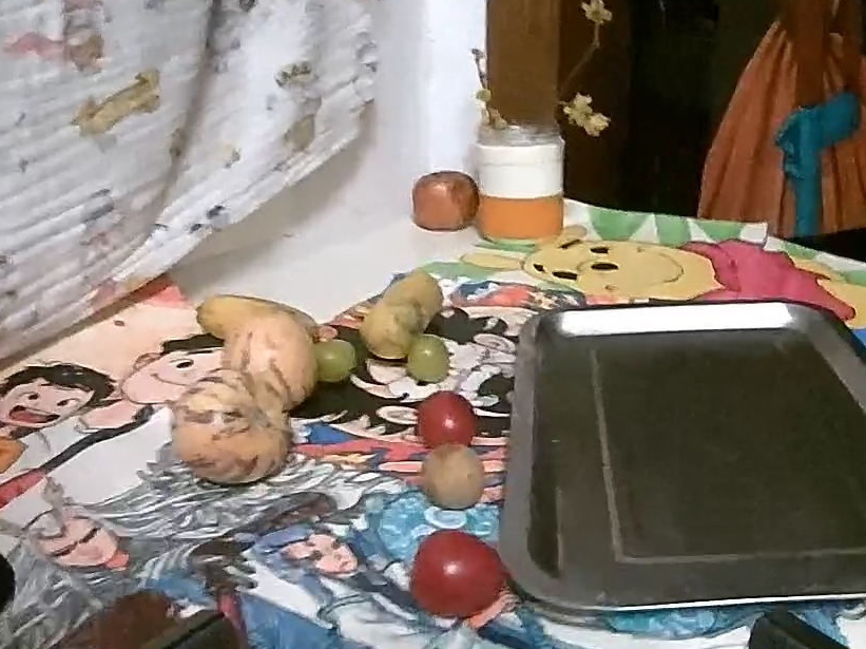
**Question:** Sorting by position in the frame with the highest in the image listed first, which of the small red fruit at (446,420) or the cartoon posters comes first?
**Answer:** the small red fruit

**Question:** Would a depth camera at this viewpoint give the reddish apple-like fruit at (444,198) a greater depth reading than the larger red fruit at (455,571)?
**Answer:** yes

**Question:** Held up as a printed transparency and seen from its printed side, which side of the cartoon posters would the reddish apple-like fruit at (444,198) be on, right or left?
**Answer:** right

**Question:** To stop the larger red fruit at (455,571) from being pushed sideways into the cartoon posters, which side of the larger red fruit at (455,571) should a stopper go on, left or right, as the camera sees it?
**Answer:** left

